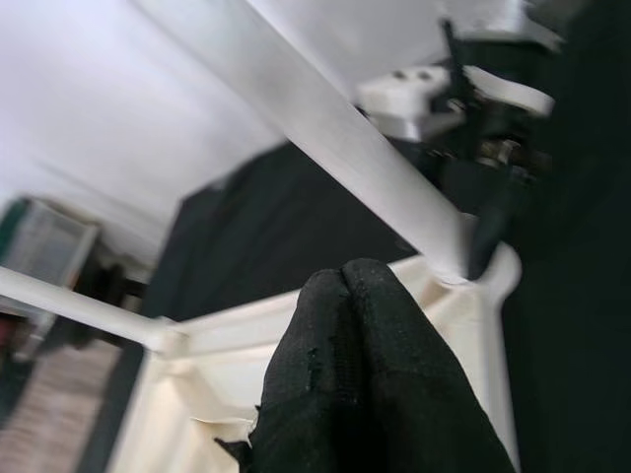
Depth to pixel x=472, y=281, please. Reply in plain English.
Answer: Approximately 28.4 cm.
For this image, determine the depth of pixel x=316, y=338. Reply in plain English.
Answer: Close to 6.6 cm.
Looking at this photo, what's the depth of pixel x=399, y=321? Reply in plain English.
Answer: That's 6.9 cm.
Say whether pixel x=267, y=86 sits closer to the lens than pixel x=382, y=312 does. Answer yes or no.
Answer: No.
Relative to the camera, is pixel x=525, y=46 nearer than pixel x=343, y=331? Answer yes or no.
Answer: No.
